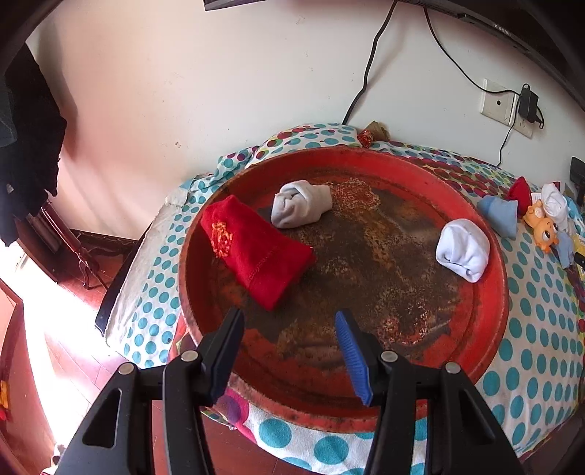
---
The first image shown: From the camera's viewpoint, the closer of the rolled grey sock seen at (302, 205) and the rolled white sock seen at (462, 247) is the rolled white sock.
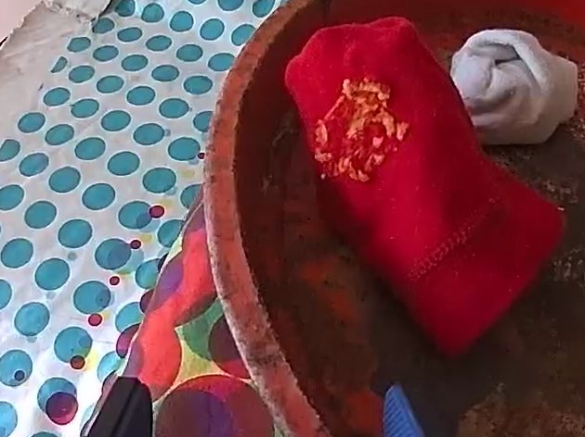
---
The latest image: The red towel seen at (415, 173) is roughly 5 centimetres across.
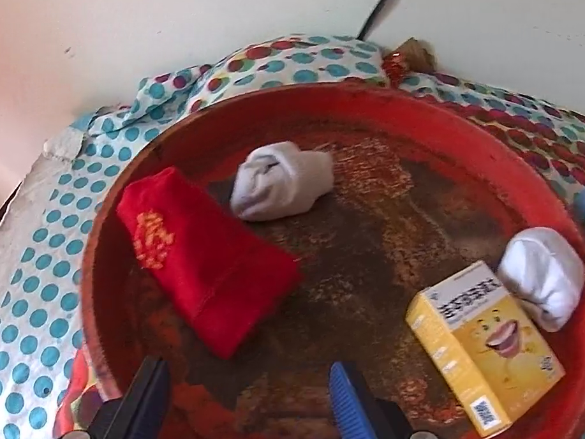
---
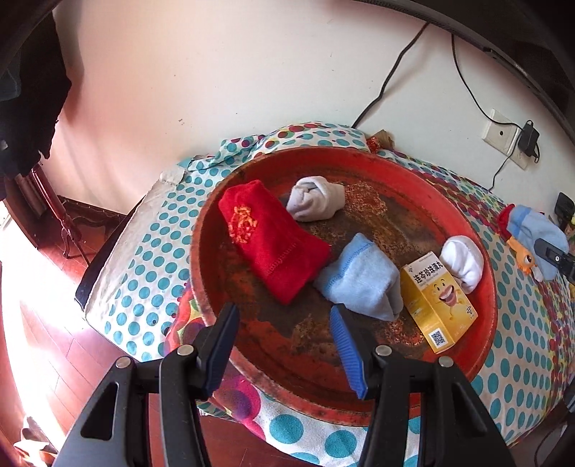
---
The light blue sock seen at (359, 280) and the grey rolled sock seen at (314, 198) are 10 centimetres apart.
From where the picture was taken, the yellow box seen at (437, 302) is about 15 centimetres away.
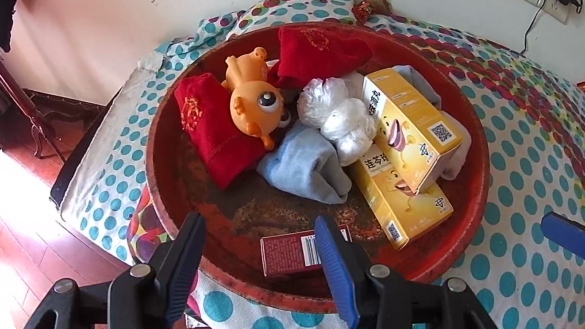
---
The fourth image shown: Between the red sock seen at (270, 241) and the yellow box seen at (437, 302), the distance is 15 centimetres.
